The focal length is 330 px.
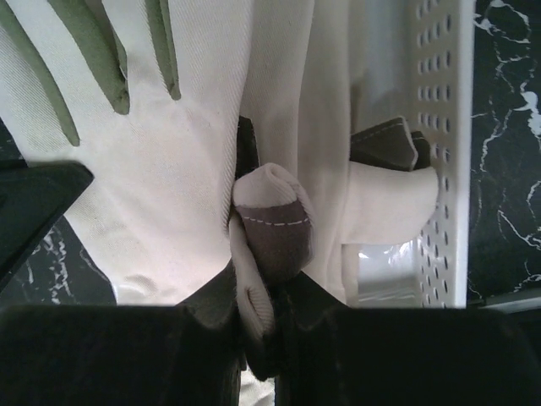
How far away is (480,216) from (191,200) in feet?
0.678

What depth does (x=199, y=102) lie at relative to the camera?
0.117 meters

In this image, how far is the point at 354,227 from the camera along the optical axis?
18.1cm

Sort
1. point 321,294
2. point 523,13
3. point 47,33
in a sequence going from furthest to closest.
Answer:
1. point 523,13
2. point 47,33
3. point 321,294

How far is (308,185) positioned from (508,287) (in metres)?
0.200

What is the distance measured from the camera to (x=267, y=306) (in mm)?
77

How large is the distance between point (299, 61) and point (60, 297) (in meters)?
0.356

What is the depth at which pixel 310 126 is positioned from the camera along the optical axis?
0.150m

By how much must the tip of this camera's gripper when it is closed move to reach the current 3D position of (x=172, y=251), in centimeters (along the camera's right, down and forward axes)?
(-4.8, 0.4, 2.2)

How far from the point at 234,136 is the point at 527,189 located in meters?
0.222

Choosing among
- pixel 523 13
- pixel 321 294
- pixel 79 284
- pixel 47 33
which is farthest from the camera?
pixel 79 284

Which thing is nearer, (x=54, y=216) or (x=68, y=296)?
(x=54, y=216)

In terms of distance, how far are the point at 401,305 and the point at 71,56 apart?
0.874 feet

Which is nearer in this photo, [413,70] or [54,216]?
[54,216]

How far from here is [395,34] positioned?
8.26 inches

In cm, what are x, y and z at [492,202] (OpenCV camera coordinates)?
(15.6, -0.3, 23.2)

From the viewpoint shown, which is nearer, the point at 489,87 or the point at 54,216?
the point at 54,216

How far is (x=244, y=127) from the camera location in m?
0.115

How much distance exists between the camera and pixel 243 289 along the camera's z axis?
8.7 cm

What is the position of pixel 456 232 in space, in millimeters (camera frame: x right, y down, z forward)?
(95, 13, 169)

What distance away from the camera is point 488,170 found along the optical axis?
22.6 centimetres

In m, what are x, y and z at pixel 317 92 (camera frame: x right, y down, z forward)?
(0.021, -0.051, 0.149)

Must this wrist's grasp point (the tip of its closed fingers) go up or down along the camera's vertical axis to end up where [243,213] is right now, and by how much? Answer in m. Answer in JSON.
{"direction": "up", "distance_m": 0.018}

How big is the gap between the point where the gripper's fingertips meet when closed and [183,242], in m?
0.043

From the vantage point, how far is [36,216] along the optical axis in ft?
0.510

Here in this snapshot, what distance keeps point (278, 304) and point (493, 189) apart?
0.710 feet

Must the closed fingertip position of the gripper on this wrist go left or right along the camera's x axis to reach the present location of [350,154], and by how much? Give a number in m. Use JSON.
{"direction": "right", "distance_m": 0.044}
